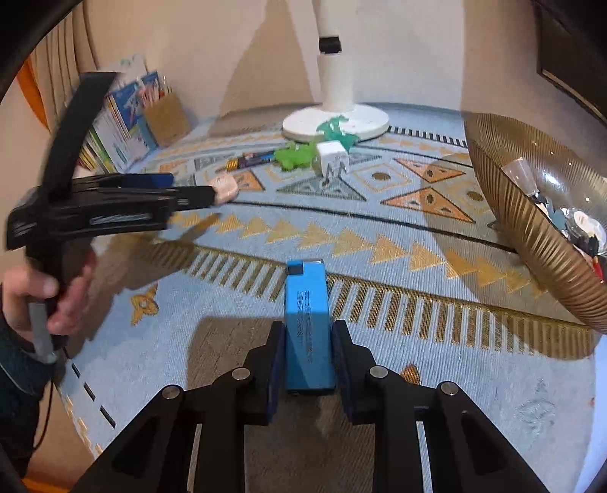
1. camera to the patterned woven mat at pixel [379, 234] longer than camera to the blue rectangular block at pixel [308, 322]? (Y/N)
Y.
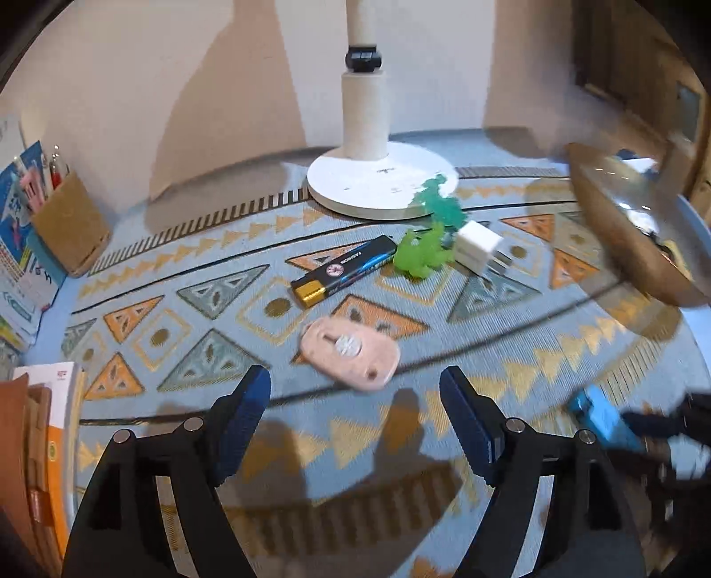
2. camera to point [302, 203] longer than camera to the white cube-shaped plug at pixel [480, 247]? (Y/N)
Y.
